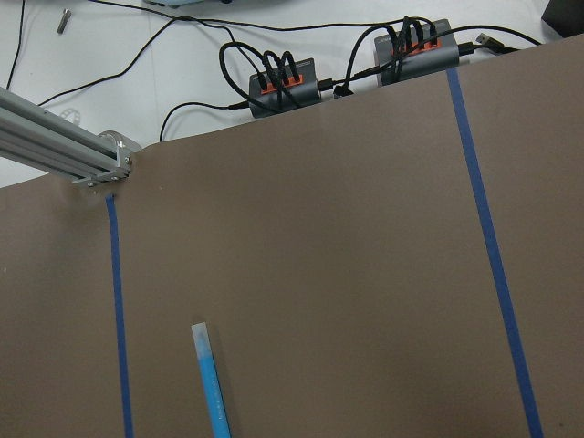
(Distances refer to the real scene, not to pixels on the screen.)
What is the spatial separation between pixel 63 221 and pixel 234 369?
0.275m

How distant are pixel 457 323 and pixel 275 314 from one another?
17.3 cm

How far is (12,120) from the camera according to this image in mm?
357

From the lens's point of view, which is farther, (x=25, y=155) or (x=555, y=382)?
(x=25, y=155)

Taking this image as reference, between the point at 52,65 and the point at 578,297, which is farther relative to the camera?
the point at 52,65

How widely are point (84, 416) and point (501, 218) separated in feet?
1.584

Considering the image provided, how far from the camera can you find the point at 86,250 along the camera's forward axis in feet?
1.622

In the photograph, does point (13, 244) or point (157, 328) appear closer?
point (157, 328)

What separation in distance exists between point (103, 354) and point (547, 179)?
0.488 m

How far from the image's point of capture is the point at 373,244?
0.411 metres

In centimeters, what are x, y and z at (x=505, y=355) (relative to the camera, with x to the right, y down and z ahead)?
(18.7, 12.1, 36.9)

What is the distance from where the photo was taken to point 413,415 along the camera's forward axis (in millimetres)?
381

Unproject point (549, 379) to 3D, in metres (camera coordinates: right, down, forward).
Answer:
(0.220, 0.138, 0.358)

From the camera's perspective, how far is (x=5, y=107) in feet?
1.151

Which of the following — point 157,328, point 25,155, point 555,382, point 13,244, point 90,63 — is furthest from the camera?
point 90,63

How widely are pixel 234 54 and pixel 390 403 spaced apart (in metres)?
0.488

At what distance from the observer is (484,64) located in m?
0.407

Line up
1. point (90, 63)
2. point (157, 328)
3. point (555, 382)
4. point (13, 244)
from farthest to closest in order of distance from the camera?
point (90, 63), point (13, 244), point (157, 328), point (555, 382)

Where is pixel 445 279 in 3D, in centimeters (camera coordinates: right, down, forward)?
(14.2, 5.7, 39.0)

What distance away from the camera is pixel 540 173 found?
382mm

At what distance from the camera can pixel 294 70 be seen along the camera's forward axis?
1.679ft

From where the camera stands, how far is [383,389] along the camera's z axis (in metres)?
0.391

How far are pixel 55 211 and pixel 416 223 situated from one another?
42.3 centimetres
